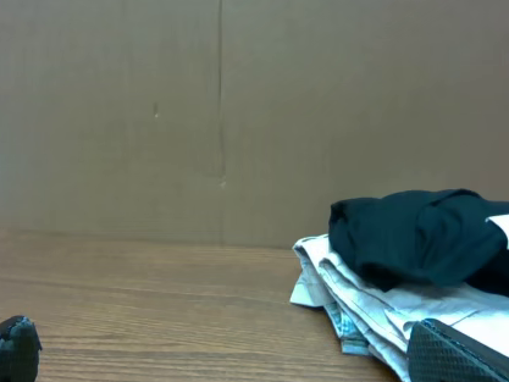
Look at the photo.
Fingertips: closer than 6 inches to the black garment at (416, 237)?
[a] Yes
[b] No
[b]
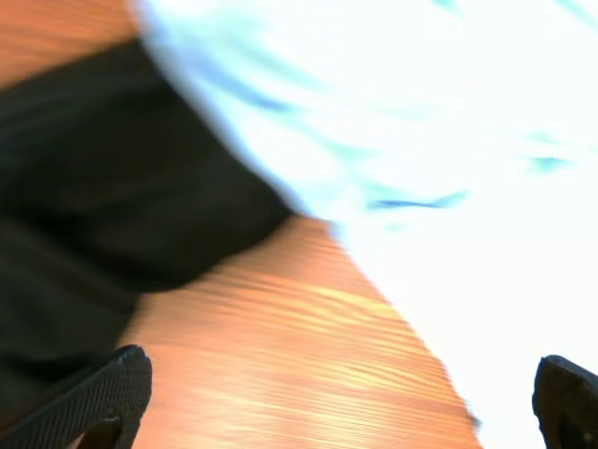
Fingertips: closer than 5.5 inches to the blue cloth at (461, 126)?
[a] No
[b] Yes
[a]
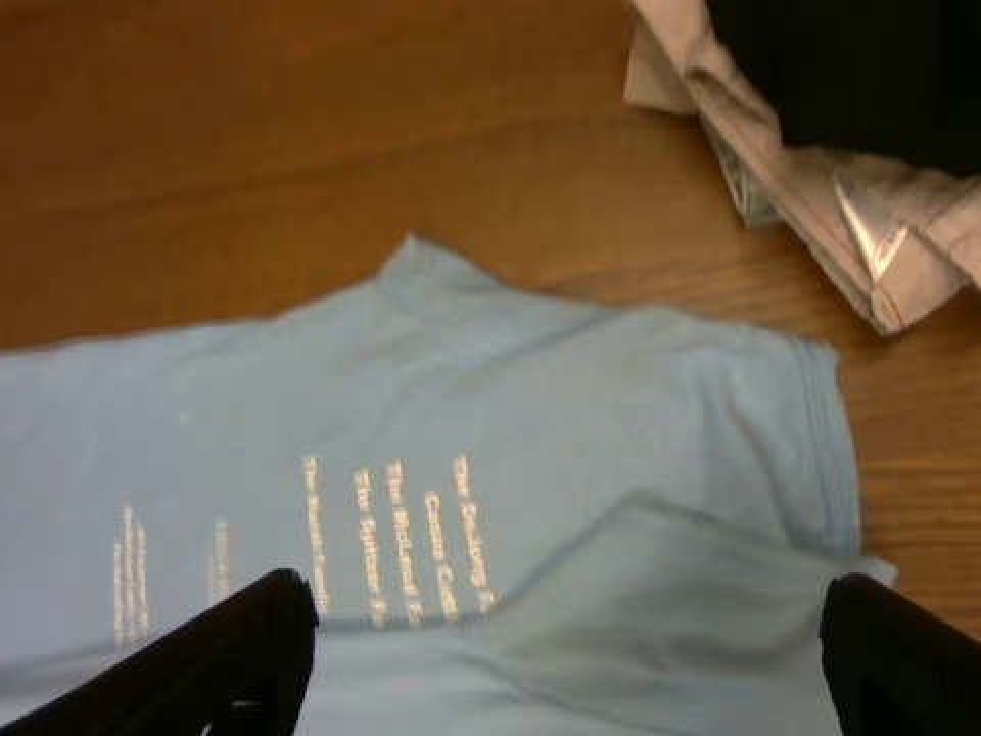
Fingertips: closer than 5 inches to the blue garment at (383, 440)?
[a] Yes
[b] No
[b]
